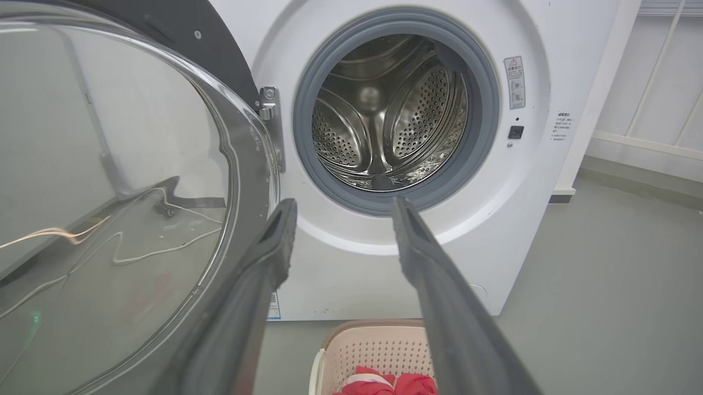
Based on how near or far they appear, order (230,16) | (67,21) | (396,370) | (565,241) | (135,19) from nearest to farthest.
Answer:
(67,21)
(135,19)
(230,16)
(396,370)
(565,241)

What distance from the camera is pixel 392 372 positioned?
0.550m

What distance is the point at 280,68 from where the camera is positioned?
1.332 feet

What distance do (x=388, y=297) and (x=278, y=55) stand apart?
1.733 ft

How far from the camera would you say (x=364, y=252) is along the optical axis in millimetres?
548

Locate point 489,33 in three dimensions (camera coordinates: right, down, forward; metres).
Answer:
(0.205, -0.229, 0.389)

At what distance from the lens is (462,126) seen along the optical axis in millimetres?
486

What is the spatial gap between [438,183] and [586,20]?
1.063ft

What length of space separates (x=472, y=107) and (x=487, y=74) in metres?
0.058

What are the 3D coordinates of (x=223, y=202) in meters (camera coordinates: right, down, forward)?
(-0.151, 0.016, 0.326)

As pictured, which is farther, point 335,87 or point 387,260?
point 335,87

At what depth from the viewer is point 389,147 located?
2.858ft

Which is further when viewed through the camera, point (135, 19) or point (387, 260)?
point (387, 260)

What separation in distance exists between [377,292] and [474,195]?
295mm

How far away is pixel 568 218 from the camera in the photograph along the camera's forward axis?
1.103 m

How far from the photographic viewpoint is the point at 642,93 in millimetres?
1275

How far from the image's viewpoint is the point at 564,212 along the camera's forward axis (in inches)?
44.94

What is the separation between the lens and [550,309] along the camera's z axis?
71.3 centimetres

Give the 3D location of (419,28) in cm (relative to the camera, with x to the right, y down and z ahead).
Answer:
(10.0, -23.0, 38.3)

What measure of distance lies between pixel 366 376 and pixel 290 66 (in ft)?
1.850

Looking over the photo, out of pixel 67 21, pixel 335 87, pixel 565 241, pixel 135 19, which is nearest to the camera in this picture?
pixel 67 21

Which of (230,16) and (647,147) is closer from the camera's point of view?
(230,16)

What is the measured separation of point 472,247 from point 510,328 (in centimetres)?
28.9
